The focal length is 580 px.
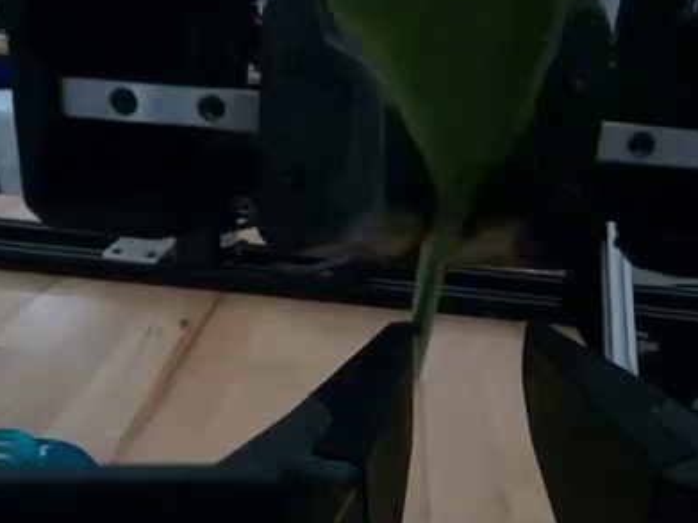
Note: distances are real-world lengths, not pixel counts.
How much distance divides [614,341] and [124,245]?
0.452 meters

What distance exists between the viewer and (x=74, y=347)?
0.457 meters

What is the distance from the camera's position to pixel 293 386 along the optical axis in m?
0.425

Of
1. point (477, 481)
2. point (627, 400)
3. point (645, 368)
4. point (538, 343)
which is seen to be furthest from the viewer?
point (645, 368)

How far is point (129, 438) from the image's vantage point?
14.60 inches

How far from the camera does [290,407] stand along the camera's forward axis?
0.403 m

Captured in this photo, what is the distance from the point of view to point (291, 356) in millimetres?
461

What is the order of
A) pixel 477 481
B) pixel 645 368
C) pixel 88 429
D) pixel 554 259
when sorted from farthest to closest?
pixel 645 368
pixel 88 429
pixel 477 481
pixel 554 259

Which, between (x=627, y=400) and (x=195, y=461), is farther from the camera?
(x=195, y=461)

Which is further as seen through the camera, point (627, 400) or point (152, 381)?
point (152, 381)

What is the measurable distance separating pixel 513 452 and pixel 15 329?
38.1 cm

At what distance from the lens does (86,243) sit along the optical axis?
0.581 metres

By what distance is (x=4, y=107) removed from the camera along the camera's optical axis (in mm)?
2159

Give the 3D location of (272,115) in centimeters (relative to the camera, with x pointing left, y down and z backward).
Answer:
(1.5, -2.9, -11.5)

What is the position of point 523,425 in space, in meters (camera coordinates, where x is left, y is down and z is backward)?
(-0.123, 0.115, -0.394)

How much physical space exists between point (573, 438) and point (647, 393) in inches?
0.50

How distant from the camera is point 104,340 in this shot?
46.6 cm

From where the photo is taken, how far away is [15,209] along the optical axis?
66.6cm

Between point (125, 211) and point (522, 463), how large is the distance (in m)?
0.304

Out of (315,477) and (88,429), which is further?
(88,429)

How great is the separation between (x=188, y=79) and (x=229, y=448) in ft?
0.910

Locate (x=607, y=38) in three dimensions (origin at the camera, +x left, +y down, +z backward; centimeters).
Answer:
(-5.3, -4.6, -11.2)

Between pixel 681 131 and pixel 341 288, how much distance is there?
42.6 centimetres
